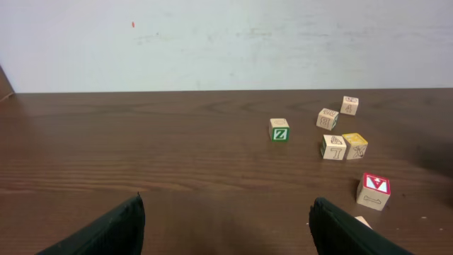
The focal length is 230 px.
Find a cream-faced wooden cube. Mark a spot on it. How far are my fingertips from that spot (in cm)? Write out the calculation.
Where the fingertips would meet: at (225, 208), depth ≈ 9.5 cm
Cream-faced wooden cube: at (373, 190), depth ≈ 27.9 cm
Ahead = object depth − fingertip depth = 27.9 − 9.5 = 18.4 cm
Right of the fingertips ≈ 17.9 cm
Down from the fingertips ≈ 4.3 cm
Total distance = √(ahead² + right² + down²) = √(18.4² + 17.9² + 4.3²) = 26.0 cm
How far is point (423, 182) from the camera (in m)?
0.329
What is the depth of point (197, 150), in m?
0.394
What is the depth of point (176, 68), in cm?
57.6
